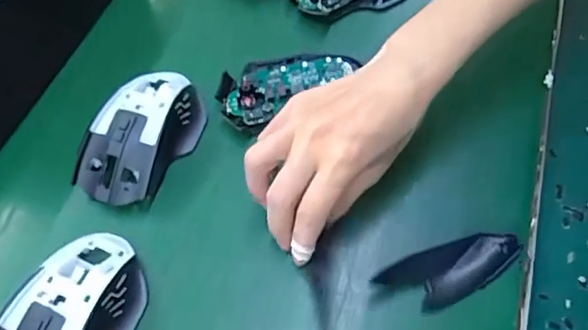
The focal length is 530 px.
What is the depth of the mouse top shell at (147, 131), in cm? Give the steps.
Endpoints: (188, 78), (90, 198)
True size ≈ 11.3 cm
Apparent size = √((188 - 90)² + (198 - 78)²) = 155 px
Depth = focal length × true size / apparent size = 530 × 11.3 / 155 = 38.6 cm
